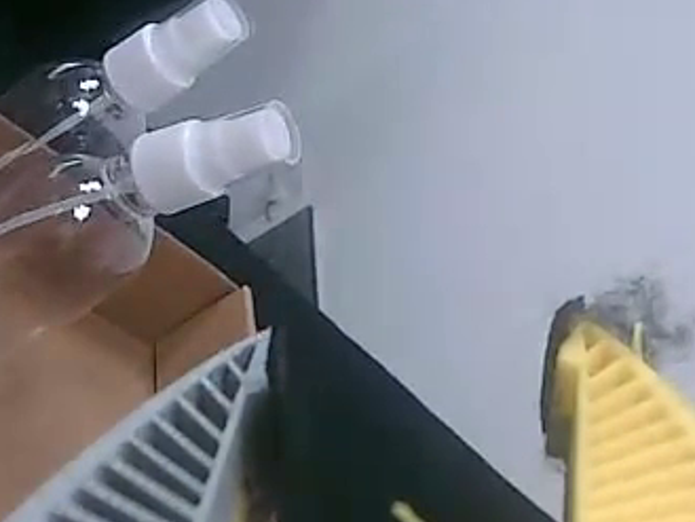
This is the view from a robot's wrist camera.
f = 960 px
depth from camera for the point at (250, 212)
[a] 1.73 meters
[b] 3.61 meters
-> a
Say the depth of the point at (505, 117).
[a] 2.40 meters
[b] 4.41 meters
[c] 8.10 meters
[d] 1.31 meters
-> d
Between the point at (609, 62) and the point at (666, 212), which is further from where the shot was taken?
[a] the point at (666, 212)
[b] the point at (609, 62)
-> b
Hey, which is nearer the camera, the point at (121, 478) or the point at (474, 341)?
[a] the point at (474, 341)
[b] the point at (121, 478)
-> b
